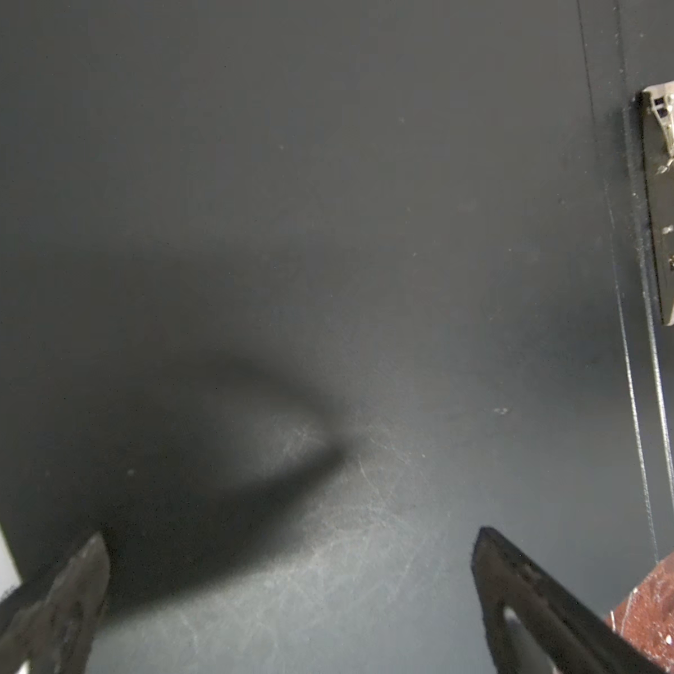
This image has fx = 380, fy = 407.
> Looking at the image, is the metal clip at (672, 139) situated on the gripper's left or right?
Right.
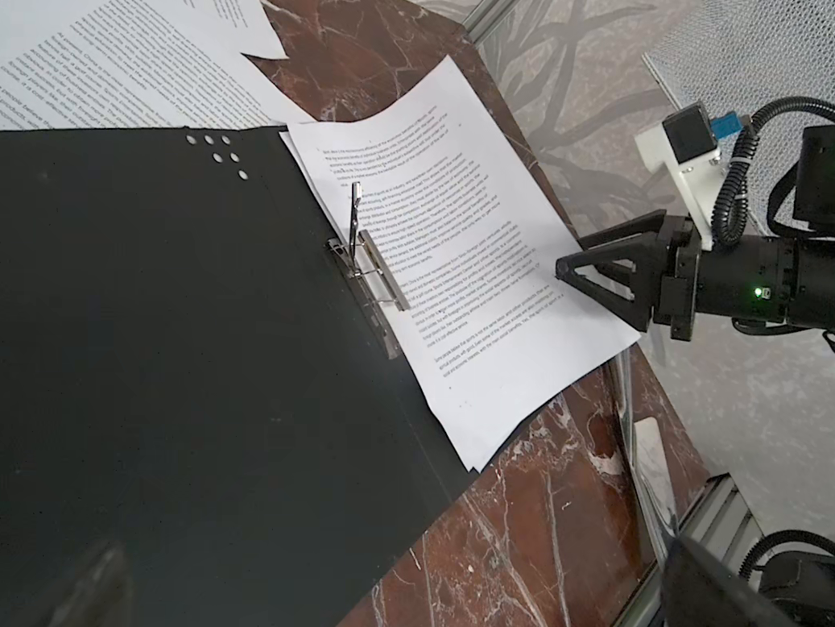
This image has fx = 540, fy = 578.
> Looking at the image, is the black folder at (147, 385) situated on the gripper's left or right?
Left.
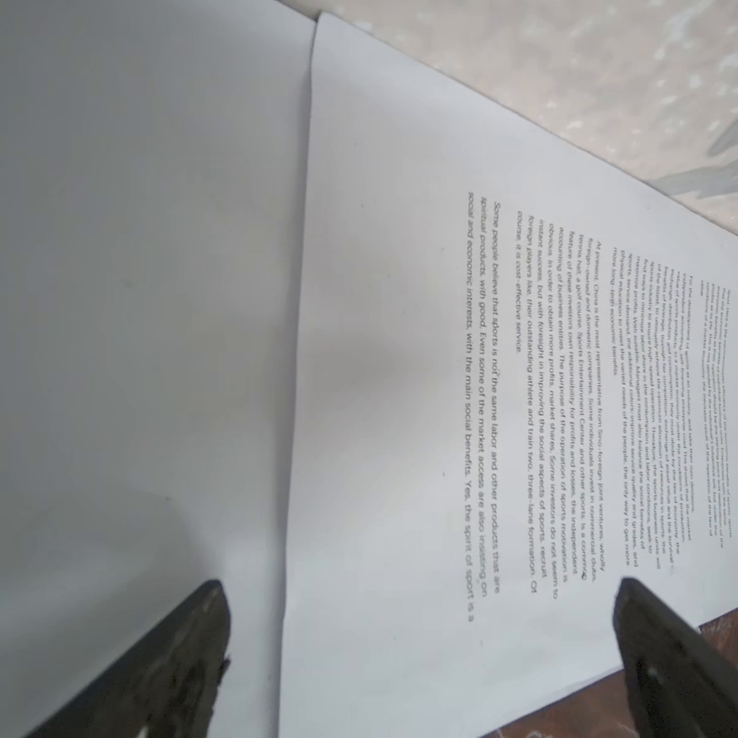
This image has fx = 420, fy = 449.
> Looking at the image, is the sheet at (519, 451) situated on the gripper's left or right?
Right.
